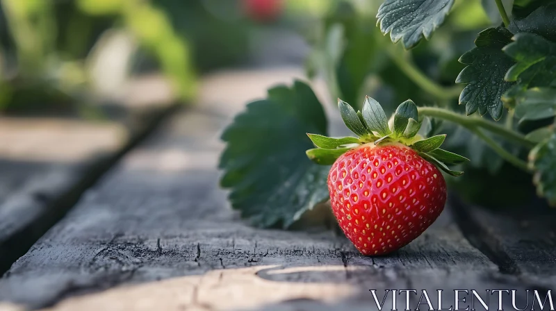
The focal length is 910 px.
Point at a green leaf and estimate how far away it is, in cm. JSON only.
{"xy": [274, 157], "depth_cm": 30.0}
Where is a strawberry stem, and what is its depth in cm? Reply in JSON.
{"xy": [476, 123], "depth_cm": 26.3}
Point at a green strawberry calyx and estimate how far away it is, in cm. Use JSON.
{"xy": [383, 135], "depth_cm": 25.1}
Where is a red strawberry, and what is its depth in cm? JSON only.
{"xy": [383, 175], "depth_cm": 24.4}
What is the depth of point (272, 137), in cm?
30.2
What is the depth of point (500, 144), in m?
0.30
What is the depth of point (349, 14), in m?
0.40
